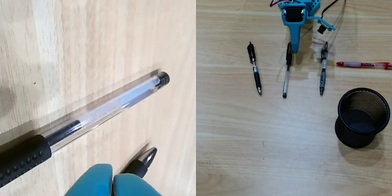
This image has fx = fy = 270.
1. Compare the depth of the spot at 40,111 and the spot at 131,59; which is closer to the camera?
the spot at 40,111
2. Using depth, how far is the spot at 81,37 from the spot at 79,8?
0.5 inches
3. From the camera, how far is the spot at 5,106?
4.8 inches
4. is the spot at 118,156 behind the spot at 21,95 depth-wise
yep
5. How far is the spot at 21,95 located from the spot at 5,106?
0.4 inches
